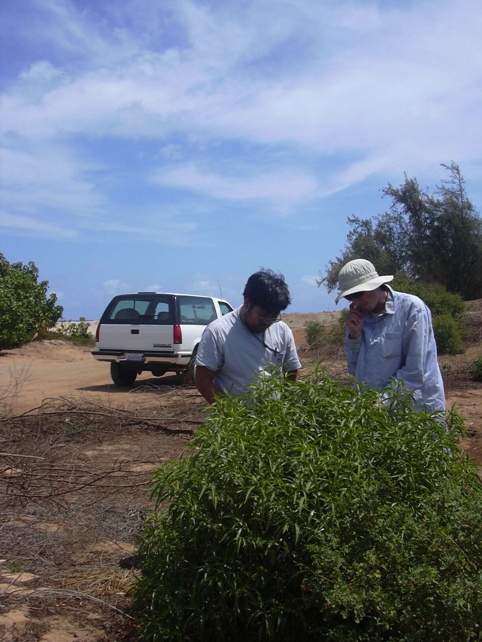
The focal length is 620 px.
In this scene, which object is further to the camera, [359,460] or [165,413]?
[165,413]

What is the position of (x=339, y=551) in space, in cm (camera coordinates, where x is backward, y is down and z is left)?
(-213, 79, -34)

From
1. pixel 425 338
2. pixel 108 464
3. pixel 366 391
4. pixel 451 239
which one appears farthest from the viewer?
pixel 451 239

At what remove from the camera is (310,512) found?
2.21m

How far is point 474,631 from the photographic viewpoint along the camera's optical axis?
2086 mm

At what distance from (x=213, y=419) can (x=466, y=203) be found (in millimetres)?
27809

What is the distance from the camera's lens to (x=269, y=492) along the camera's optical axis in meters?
2.20

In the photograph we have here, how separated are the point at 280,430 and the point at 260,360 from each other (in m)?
1.48

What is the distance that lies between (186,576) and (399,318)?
176 centimetres

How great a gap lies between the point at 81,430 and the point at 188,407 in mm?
1893

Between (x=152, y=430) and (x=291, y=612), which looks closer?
(x=291, y=612)

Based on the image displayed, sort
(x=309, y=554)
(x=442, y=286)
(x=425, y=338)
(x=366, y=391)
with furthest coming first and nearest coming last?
(x=442, y=286) → (x=425, y=338) → (x=366, y=391) → (x=309, y=554)

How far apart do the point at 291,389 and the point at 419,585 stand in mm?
924

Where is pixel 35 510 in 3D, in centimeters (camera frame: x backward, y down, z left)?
(-494, 151, 164)

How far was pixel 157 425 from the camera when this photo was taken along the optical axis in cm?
815

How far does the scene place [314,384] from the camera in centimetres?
268

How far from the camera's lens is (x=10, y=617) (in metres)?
3.18

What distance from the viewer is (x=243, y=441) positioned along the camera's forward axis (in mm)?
2334

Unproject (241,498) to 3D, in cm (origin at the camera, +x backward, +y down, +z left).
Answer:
(-227, 65, 0)

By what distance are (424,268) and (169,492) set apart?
26663mm

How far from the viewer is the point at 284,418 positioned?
2.45m

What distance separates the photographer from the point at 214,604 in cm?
231

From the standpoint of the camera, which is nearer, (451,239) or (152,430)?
(152,430)
